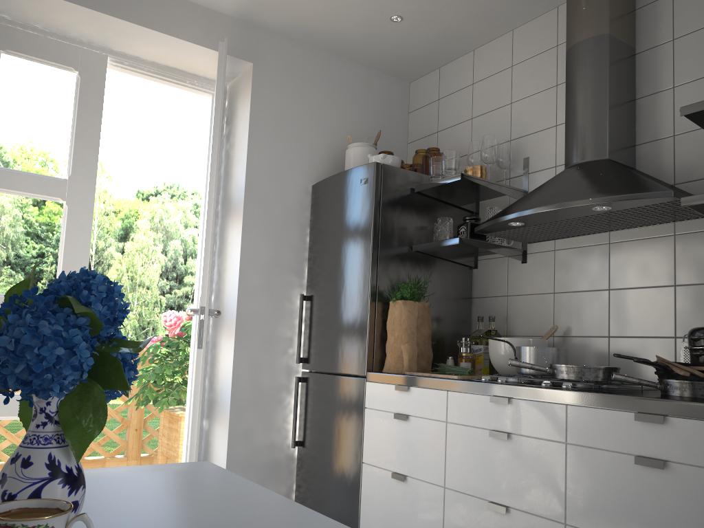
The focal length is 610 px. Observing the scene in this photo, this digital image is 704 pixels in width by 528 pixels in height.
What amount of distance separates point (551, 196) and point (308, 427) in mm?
1605

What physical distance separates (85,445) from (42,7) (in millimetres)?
2593

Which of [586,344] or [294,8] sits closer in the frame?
[586,344]

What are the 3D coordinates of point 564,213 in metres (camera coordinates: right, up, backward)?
(0.78, 0.27, -2.23)

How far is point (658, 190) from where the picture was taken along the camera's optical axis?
1972mm

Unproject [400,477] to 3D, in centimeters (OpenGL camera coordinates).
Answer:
(19, -76, -243)

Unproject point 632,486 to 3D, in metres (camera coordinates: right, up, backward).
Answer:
(0.76, -0.54, -1.66)

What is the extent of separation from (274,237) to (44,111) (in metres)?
9.88

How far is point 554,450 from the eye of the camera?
6.14ft

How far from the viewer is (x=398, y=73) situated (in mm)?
3609

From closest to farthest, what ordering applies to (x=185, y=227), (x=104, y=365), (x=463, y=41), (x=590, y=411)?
(x=104, y=365) → (x=590, y=411) → (x=463, y=41) → (x=185, y=227)

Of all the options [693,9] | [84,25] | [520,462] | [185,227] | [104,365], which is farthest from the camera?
[185,227]

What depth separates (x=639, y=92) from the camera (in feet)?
8.10

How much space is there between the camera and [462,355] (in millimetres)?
2730

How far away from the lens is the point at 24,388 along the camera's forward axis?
2.49 feet

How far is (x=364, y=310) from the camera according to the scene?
2.76 m

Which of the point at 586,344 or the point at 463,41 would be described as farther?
the point at 463,41

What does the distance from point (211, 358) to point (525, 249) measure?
1.68 m

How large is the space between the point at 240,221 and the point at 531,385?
5.49 ft

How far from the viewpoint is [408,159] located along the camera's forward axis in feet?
12.0

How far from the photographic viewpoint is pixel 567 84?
2513mm

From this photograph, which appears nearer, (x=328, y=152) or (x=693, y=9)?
(x=693, y=9)

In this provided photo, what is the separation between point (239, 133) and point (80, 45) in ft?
2.79
